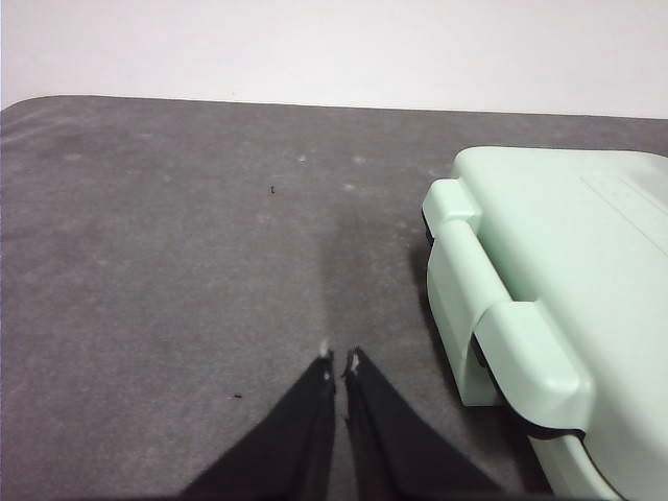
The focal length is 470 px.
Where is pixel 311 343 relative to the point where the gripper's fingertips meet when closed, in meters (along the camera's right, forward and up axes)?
(-0.019, 0.162, -0.026)

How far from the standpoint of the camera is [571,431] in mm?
181

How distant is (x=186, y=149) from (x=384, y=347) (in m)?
0.35

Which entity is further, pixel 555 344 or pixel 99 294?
pixel 99 294

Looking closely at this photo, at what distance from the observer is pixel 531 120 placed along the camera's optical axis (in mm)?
689

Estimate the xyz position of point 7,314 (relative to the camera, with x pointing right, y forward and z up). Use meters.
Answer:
(-0.203, 0.289, -0.039)

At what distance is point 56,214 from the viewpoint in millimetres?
388

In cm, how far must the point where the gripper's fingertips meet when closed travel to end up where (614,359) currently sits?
11.2

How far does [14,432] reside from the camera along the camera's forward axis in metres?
0.23

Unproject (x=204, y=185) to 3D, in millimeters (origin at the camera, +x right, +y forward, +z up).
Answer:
(-130, 450, 62)

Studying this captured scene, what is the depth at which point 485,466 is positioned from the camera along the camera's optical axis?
224mm

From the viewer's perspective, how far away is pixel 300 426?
0.08 metres

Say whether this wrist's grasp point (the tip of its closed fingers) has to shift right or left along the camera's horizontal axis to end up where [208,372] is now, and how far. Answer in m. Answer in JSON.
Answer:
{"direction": "left", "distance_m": 0.075}

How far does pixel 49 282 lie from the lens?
12.49 inches

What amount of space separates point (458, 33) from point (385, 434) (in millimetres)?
669

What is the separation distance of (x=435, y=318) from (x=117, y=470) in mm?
183

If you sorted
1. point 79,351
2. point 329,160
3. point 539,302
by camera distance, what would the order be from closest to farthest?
point 539,302 < point 79,351 < point 329,160

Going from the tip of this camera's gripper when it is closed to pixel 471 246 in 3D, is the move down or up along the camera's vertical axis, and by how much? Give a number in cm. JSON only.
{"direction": "up", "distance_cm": 3.2}

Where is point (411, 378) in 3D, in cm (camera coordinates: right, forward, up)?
(3.9, 26.7, -7.2)

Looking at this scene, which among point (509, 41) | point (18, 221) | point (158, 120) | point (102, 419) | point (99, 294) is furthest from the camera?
point (509, 41)

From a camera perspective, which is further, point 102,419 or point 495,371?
point 102,419

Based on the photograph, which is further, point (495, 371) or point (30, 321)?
point (30, 321)

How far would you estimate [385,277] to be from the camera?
13.59 inches

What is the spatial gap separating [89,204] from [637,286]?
1.313ft

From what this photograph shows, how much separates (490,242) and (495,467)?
0.11 metres

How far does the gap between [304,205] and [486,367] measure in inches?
10.14

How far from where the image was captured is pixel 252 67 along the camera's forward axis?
0.64 m
